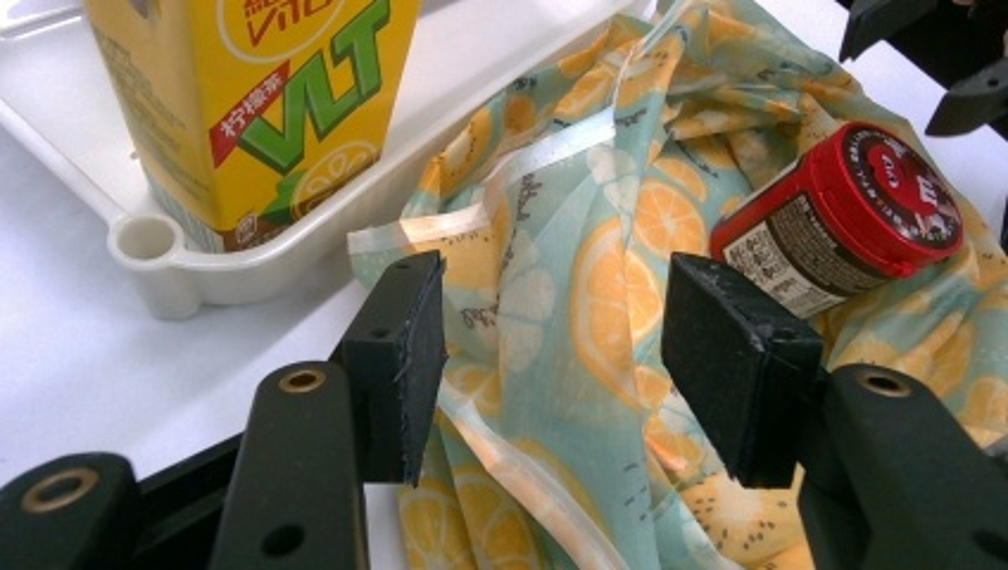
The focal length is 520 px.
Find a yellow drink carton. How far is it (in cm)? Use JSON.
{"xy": [257, 79], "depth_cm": 11.5}
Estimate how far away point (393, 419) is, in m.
0.076
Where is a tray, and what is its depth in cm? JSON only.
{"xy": [60, 115], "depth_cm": 17.4}
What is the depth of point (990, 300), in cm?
18.6
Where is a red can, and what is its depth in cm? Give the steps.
Pixel: (852, 222)
Endpoints: (788, 170), (881, 284)
Span in the image = sqrt((881 - 788)^2 + (284 - 170)^2) = 147 px
True span: about 5.8 cm
Distance from the camera = focal length * true span / span in the image = 520 * 5.8 / 147 = 20.5 cm
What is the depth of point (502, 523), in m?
0.137
